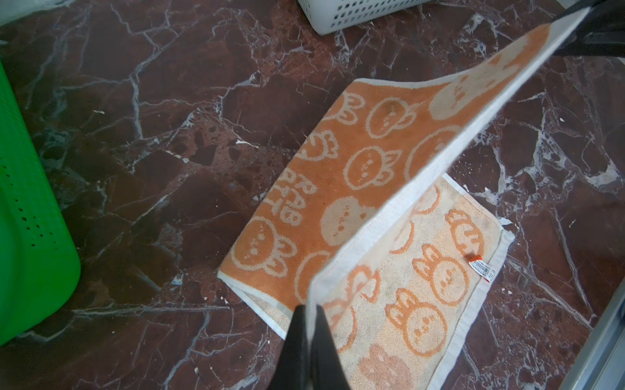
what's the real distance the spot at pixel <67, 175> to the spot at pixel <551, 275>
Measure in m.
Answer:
0.567
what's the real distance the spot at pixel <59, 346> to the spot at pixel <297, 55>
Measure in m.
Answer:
0.385
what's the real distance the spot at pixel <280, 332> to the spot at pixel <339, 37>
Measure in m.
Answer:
0.362
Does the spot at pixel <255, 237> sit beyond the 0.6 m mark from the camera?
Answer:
no
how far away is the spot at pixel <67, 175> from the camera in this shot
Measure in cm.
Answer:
23.1
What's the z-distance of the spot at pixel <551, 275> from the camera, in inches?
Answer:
10.7
